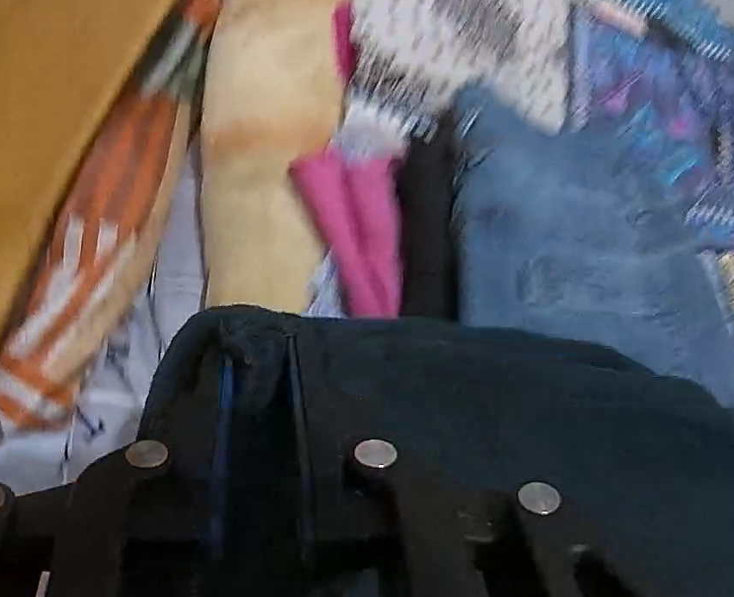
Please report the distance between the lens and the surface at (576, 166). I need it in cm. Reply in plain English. From the lens, the surface at (576, 166) is about 34.5 cm away.
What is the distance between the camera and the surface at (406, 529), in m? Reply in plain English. The surface at (406, 529) has a depth from the camera of 0.069 m.
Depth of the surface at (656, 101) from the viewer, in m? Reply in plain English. The distance from the camera to the surface at (656, 101) is 0.471 m.
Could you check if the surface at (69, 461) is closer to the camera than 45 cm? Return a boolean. true
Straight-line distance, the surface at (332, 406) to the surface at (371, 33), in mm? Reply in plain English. The real-world distance between the surface at (332, 406) and the surface at (371, 33) is approximately 337 mm.
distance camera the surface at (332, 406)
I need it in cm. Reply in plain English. The distance between the lens and the surface at (332, 406) is 9.5 cm.
